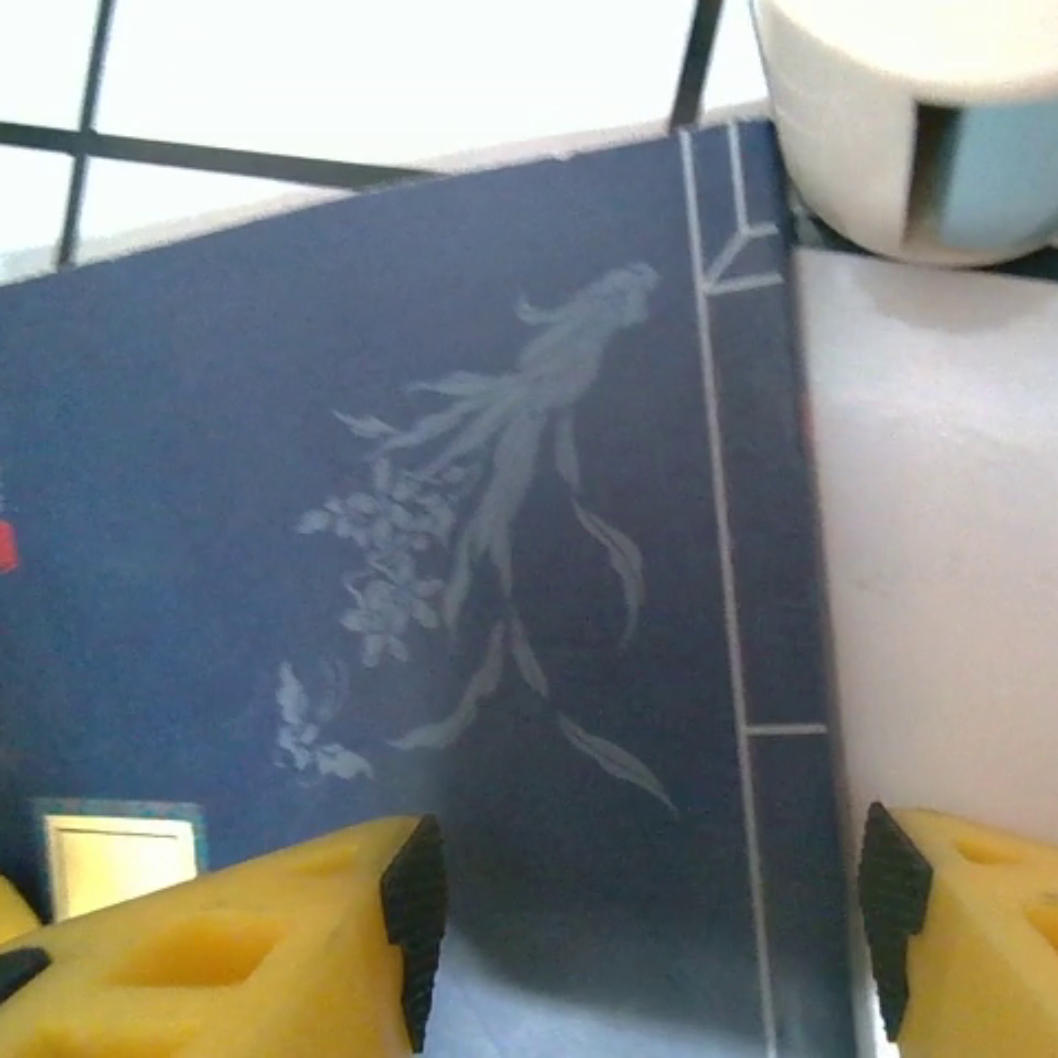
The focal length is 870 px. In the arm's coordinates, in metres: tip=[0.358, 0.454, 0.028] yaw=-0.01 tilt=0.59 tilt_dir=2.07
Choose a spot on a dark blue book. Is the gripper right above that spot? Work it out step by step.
Dark blue book: pixel (386, 501)
Spot straight below the gripper: (675, 837)
Offset right in the picture ≈ -0.035 m
Offset up in the picture ≈ 0.041 m
Picture right, in the arm's axes = (cos(yaw), sin(yaw)) = (cos(-0.01), sin(-0.01)) = (1.000, -0.010)
Picture up, in the arm's axes = (-sin(yaw), cos(yaw)) = (0.010, 1.000)
Move = offset right × picture right + offset up × picture up = -0.035 × (1.000, -0.010) + 0.041 × (0.010, 1.000) = (-0.035, 0.041) m
Target = tip + move = (0.358, 0.454) + (-0.035, 0.041) = (0.323, 0.495) m
Distance to move = √((-0.035)² + 0.041²) = 0.054 m
Lined up (within 0.02 m)? 0.054 ≥ 0.02, so no
